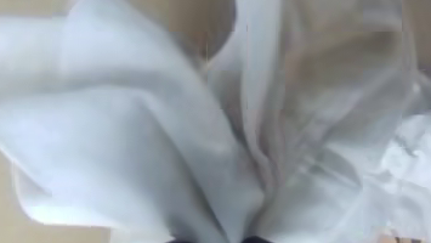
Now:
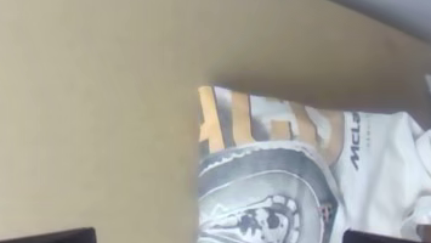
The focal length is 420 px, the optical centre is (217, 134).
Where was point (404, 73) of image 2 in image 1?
out of view
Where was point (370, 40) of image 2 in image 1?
out of view
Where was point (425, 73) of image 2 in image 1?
out of view
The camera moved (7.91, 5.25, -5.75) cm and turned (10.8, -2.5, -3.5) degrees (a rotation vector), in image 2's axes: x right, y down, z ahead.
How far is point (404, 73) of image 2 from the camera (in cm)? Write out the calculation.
In image 1: out of view, so can't triangulate
Estimated depth ≈ 64.1 cm
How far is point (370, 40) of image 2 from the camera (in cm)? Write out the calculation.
In image 1: out of view, so can't triangulate
Estimated depth ≈ 61.4 cm
